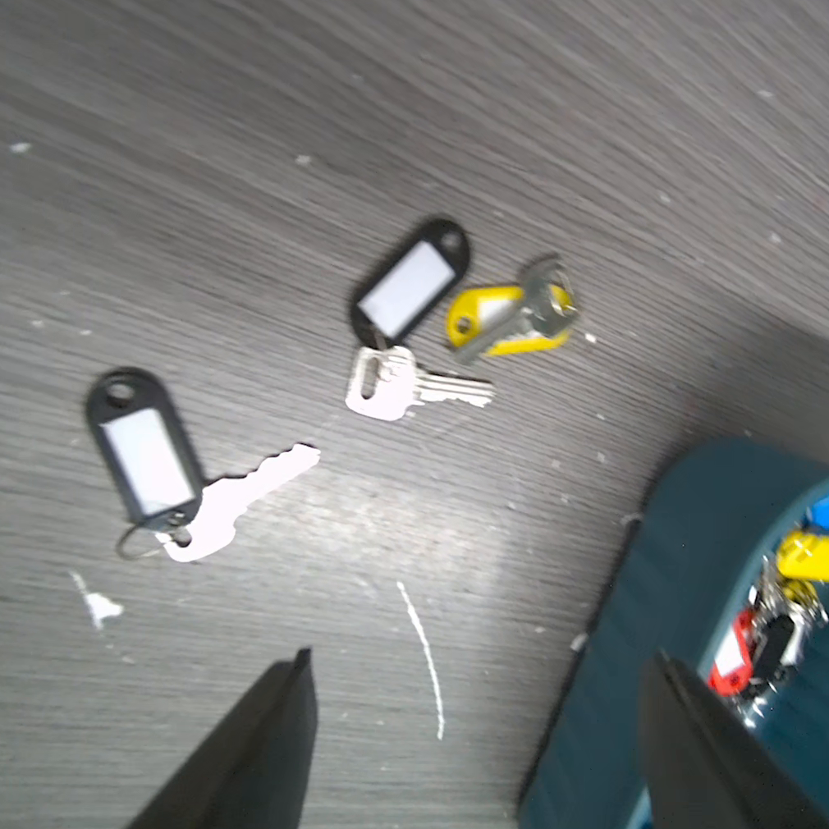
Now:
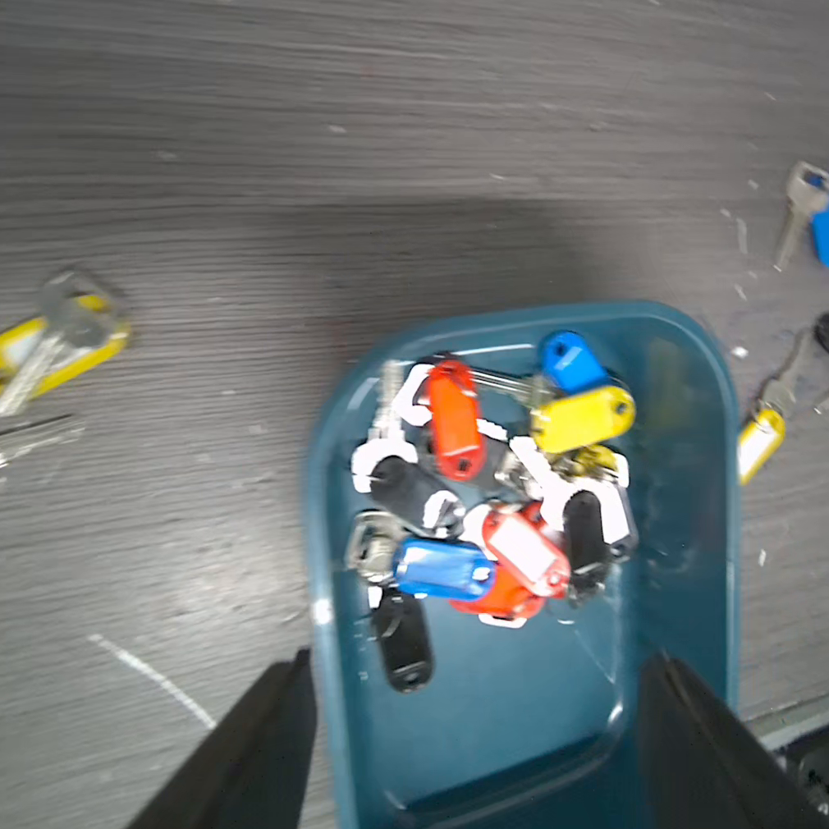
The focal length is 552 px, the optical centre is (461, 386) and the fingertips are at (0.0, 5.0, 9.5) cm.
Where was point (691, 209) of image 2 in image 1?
out of view
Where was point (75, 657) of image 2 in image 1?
[376, 597]
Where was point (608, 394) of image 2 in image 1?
out of view
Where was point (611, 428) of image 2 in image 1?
out of view
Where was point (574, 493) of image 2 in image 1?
[780, 615]
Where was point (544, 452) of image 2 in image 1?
[781, 573]
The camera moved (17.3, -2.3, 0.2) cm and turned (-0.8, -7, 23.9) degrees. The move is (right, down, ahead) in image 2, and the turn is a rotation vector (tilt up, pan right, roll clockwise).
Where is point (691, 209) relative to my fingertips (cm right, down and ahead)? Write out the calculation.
In image 1: out of view, so can't triangulate
Depth ≈ 27.3 cm
Right of the camera ≈ 11.4 cm
Down from the camera ≈ -8.2 cm
From the fingertips = (right, down, depth) - fingertips = (11.4, -8.2, 27.3) - (0.0, 5.0, 9.5) = (11.4, -13.2, 17.8) cm
Between the fingers? no
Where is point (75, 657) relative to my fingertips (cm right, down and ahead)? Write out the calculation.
In image 1: (376, 597)
Lens distortion: small
Corrected for the turn = (376, 597) rotated by (0.8, 7, -23.9) degrees = (533, 590)
Shift in x = 533 - 75 = 458 px
Pixels from centre = 533 - 461 = 72 px
Depth = (focal length × move right - pixels from centre × move ahead) / shift = (552 × 17.3 - 72 × 0.2) / 458 = (9549.6 - 14.4) / 458 = 9535.2 / 458 = 20.8 cm
Right of the camera ≈ -14.7 cm
Down from the camera ≈ 9.6 cm
From the fingertips = (right, down, depth) - fingertips = (-14.7, 9.6, 20.8) - (0.0, 5.0, 9.5) = (-14.7, 4.6, 11.3) cm
Between the fingers? no
